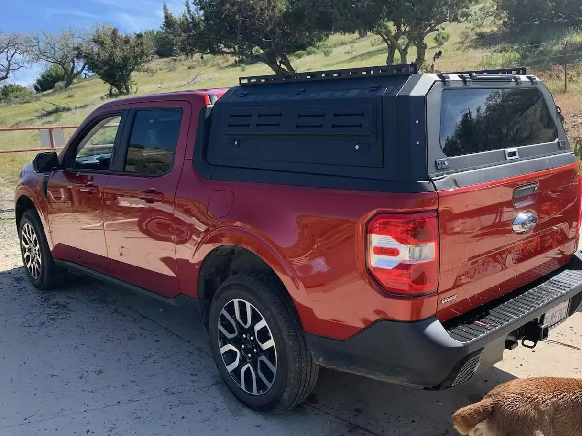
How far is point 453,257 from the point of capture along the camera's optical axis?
2.49 meters

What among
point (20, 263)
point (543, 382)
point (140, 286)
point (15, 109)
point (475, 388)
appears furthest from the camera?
point (15, 109)

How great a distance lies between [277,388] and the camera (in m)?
3.08

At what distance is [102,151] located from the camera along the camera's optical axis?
15.7ft

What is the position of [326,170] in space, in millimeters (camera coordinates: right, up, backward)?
(181, 241, -2738)

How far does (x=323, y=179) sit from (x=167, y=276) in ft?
5.28

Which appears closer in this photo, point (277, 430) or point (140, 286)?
point (277, 430)

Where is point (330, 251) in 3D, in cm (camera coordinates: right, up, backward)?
(19, -16, -261)

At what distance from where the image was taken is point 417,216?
236cm

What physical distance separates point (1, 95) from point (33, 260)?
60.7 meters

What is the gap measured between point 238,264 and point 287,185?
779mm

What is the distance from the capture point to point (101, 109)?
14.9ft

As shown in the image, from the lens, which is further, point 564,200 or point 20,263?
point 20,263

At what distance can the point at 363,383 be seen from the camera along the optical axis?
364cm

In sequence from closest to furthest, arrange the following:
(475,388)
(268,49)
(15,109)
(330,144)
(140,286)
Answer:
(330,144) → (475,388) → (140,286) → (268,49) → (15,109)

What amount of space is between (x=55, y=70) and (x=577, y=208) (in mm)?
62795

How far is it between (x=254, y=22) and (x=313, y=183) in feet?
92.6

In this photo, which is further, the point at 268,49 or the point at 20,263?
the point at 268,49

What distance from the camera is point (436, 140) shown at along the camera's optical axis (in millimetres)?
2517

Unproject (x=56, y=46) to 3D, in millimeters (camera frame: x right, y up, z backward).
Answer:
(-25960, 19079, -60821)

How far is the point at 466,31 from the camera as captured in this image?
33726 mm

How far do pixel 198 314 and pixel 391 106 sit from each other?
1.96 metres

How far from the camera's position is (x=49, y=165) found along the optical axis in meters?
4.85
